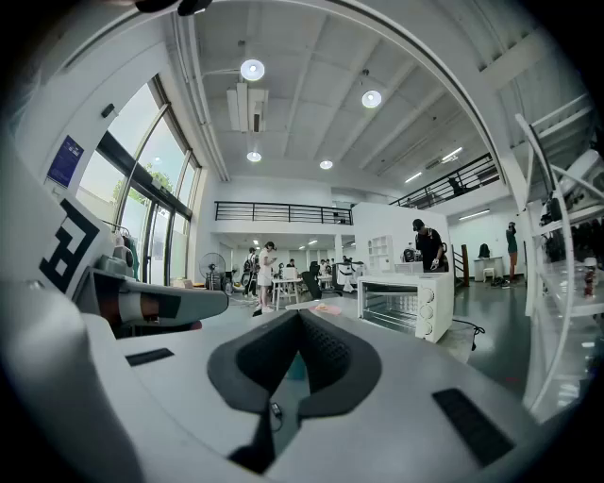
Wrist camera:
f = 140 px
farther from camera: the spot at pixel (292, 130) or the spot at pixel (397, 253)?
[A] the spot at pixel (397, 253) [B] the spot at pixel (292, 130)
B
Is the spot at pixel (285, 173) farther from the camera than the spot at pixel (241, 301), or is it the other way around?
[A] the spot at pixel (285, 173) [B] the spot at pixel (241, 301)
A
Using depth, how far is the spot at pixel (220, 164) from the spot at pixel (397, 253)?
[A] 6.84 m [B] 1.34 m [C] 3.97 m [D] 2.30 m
A
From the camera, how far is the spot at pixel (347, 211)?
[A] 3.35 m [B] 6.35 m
B
